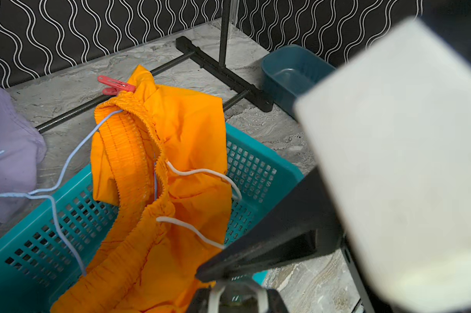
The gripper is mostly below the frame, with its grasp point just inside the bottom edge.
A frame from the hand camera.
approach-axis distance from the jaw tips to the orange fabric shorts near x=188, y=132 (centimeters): 30.3
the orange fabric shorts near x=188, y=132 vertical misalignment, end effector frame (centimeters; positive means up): -5.2
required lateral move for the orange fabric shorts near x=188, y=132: left
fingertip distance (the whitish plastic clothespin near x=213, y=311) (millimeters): 13
